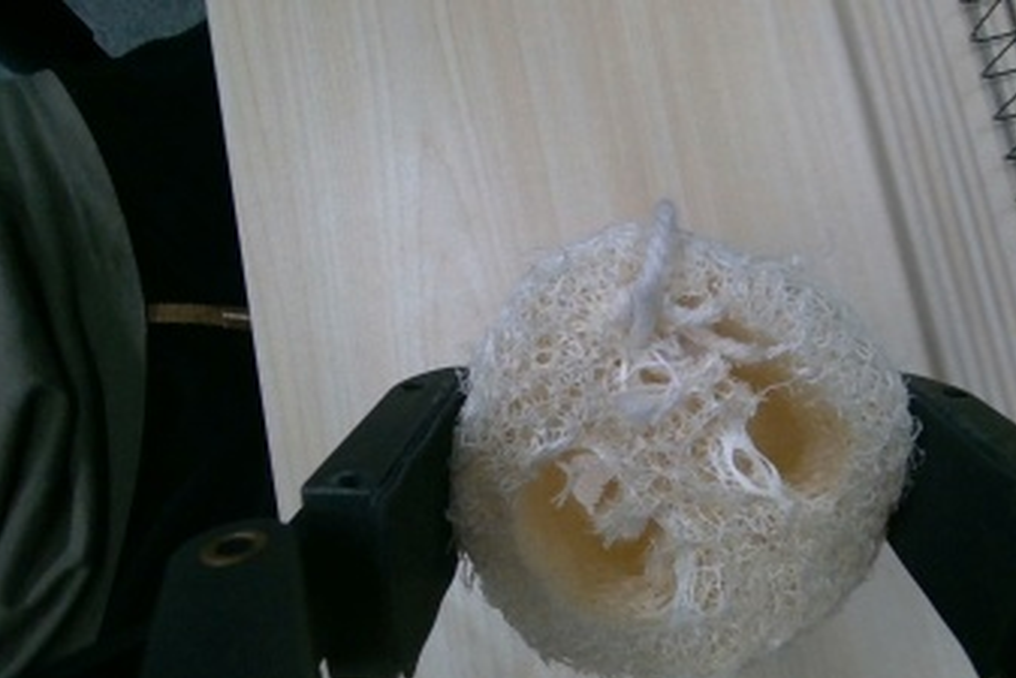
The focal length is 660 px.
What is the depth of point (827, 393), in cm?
7.7
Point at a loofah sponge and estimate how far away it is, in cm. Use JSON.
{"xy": [682, 450], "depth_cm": 7.3}
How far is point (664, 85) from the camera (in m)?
0.211
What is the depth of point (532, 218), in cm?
21.1
